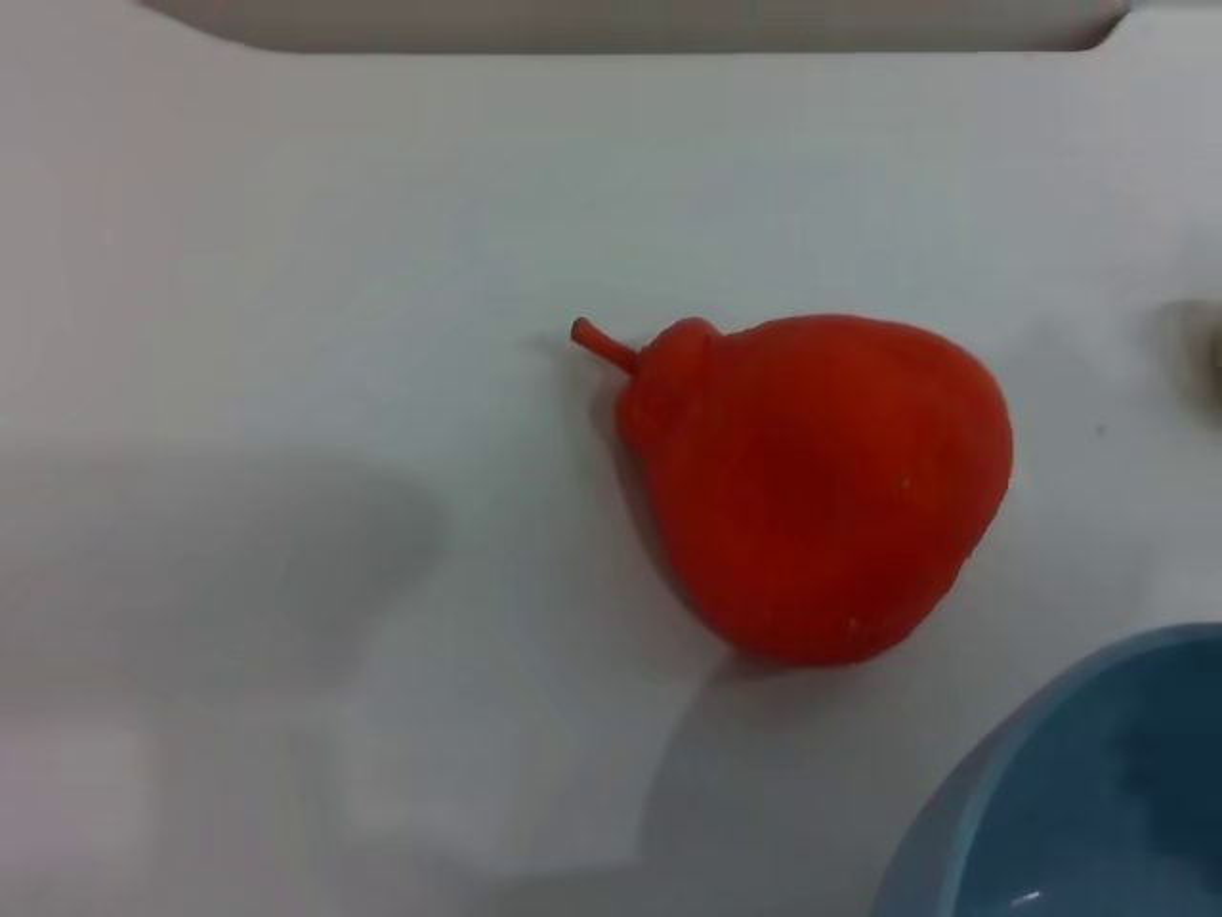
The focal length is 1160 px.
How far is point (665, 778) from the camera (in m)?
0.250
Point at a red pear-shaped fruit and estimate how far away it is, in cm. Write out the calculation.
Position in the image: (825, 457)
Endpoints: (650, 492), (1007, 487)
Size in the image = sqrt((1007 - 650)^2 + (492 - 487)^2) = 357 px
Real size: about 7.7 cm
Depth = focal length * real size / size in the image = 1160 * 7.7 / 357 = 25.0 cm
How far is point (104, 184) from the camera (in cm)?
26.5
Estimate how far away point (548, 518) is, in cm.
26.8
